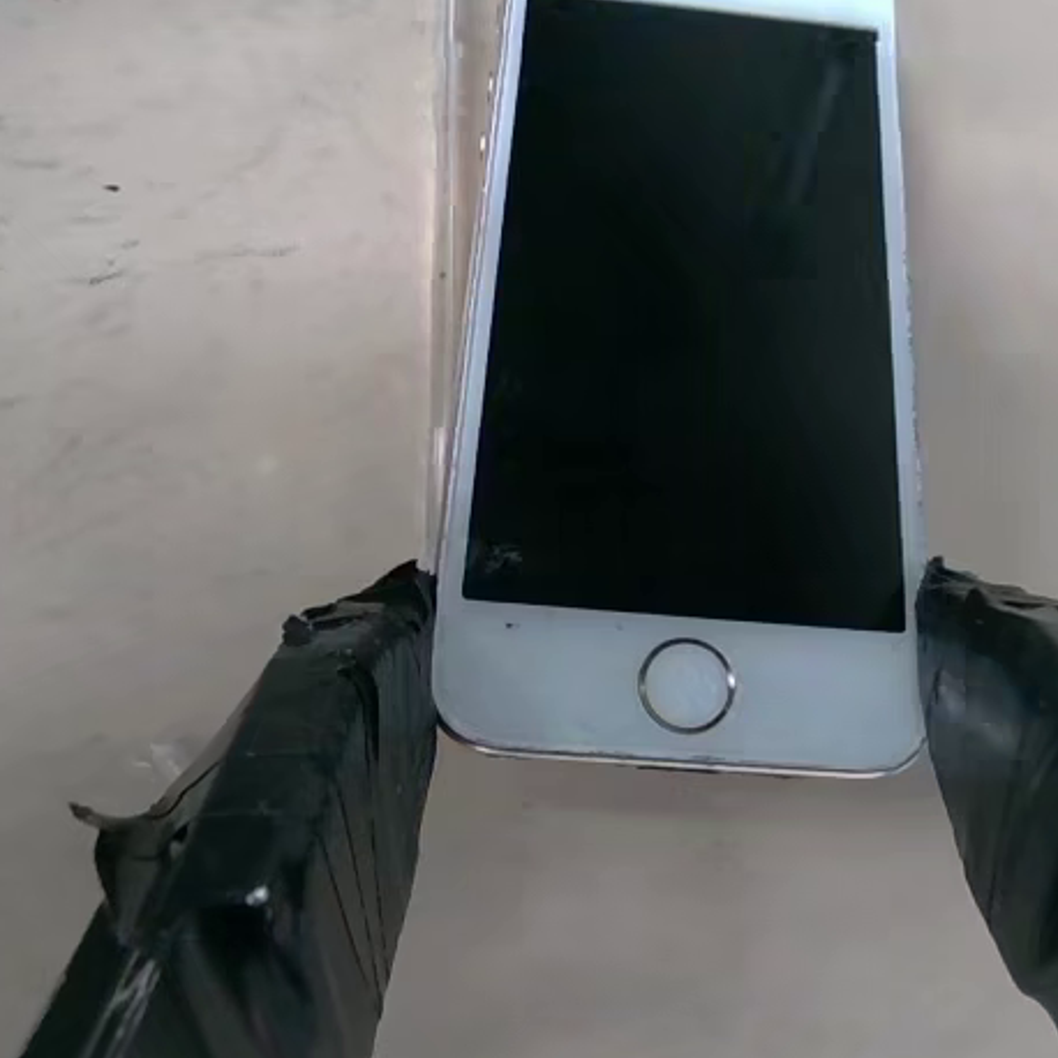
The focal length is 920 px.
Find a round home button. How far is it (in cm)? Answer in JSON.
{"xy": [684, 682], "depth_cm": 9.7}
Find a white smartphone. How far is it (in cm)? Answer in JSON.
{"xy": [680, 571], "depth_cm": 10.0}
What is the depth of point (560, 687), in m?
0.097
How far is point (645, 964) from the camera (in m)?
0.111
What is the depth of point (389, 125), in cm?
13.6
